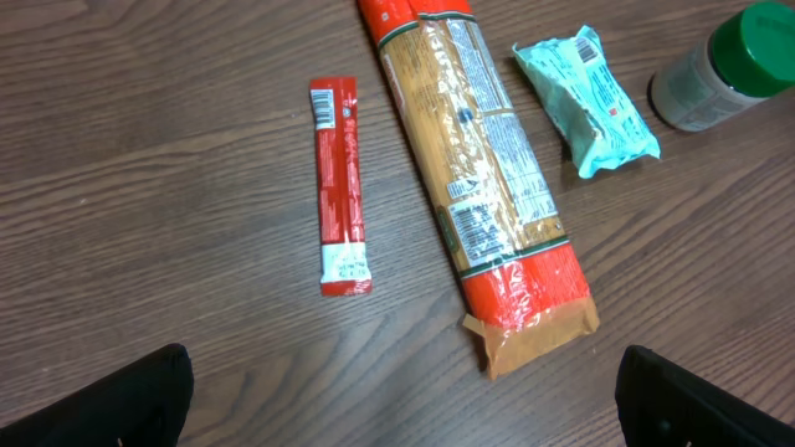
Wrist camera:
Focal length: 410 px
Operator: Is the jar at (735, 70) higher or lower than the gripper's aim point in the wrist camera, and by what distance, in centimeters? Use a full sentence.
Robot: The vertical component of the jar at (735, 70)'s offset from the gripper axis, in the wrist image, is 4.6 cm up.
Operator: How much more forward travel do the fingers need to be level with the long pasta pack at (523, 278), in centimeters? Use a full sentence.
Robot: Ignoring sideways offset, the long pasta pack at (523, 278) is ahead of the fingertips along the gripper's axis by 15.2 cm.
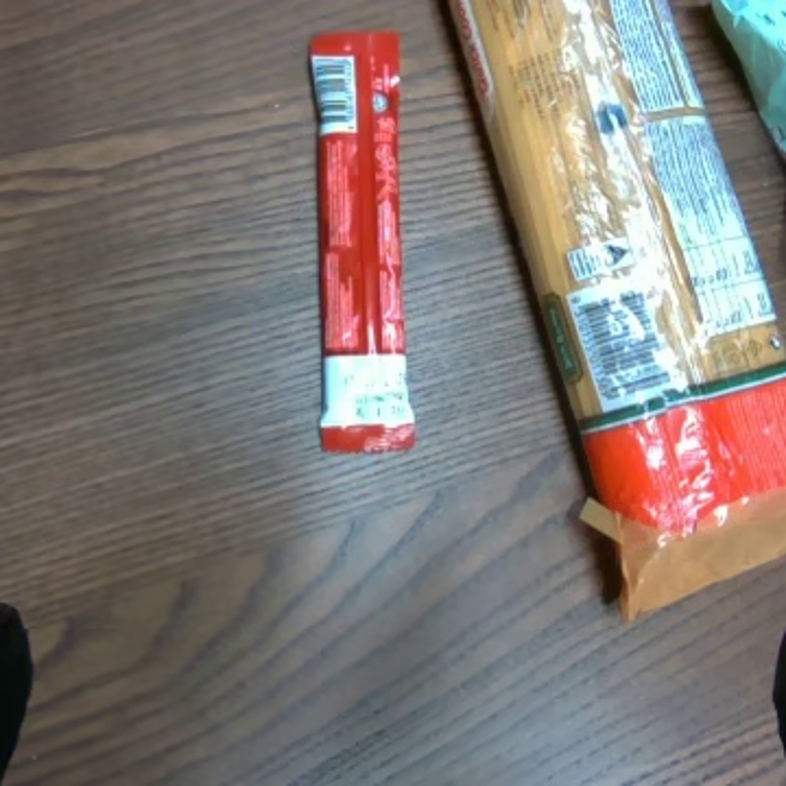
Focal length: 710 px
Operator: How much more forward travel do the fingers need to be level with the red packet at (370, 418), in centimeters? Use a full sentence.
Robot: Ignoring sideways offset, the red packet at (370, 418) is ahead of the fingertips along the gripper's axis by 15.1 cm.
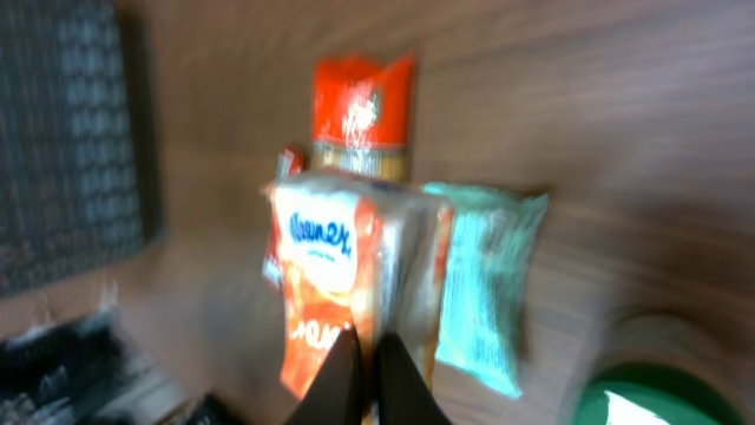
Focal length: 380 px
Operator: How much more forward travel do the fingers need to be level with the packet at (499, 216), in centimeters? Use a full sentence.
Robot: Ignoring sideways offset, the packet at (499, 216) is ahead of the fingertips along the gripper's axis by 14.0 cm.
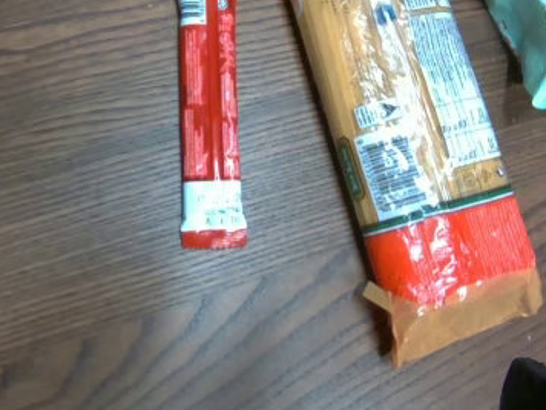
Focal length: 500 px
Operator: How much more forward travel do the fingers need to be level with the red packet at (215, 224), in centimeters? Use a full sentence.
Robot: Ignoring sideways offset, the red packet at (215, 224) is ahead of the fingertips along the gripper's axis by 15.1 cm.
